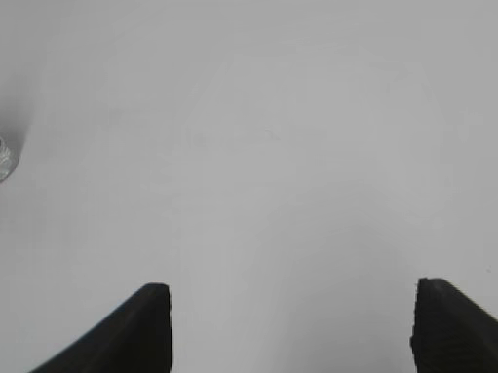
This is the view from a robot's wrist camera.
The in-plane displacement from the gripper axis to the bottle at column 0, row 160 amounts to 25.8 centimeters to the left and 6.1 centimeters down.
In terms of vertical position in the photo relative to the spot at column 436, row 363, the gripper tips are further up.
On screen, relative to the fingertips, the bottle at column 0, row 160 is higher.
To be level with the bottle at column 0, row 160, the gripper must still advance 32.4 centimeters.
